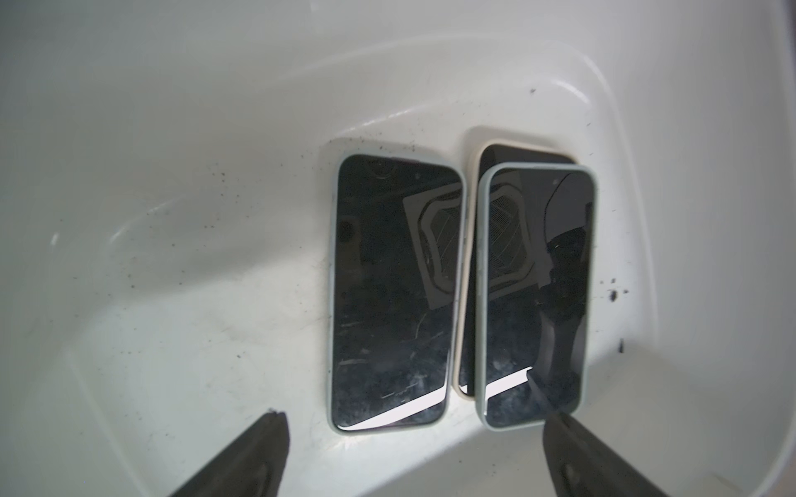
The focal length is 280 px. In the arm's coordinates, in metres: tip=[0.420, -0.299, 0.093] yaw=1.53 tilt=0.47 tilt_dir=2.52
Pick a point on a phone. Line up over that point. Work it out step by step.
Phone: at (399, 220)
Going straight down, the gripper lands at: (376, 346)
Error right in the picture ≈ 0.012 m
Error up in the picture ≈ 0.065 m
Picture right, in the arm's axes = (cos(yaw), sin(yaw)) = (cos(1.53), sin(1.53)) = (0.041, 0.999)
Picture up, in the arm's axes = (-sin(yaw), cos(yaw)) = (-0.999, 0.041)
Move = error right × picture right + error up × picture up = 0.012 × (0.041, 0.999) + 0.065 × (-0.999, 0.041) = (-0.064, 0.015) m
New position = tip + move = (0.420, -0.299) + (-0.064, 0.015) = (0.356, -0.284) m
Distance to move = √((-0.064)² + 0.015²) = 0.066 m
Lined up to begin with (within 0.02 m)? 0.066 ≥ 0.02, so no
